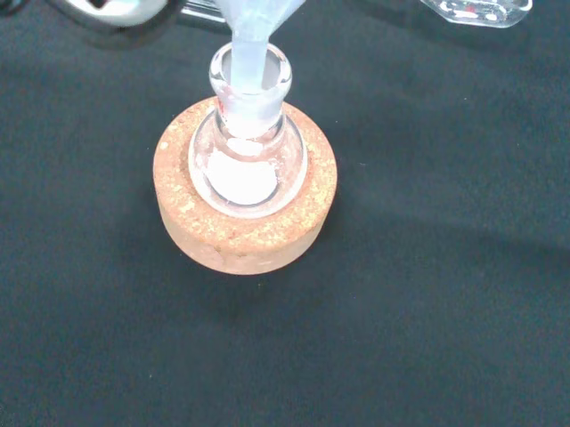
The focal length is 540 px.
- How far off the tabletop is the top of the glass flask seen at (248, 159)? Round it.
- About 0.09 meters.
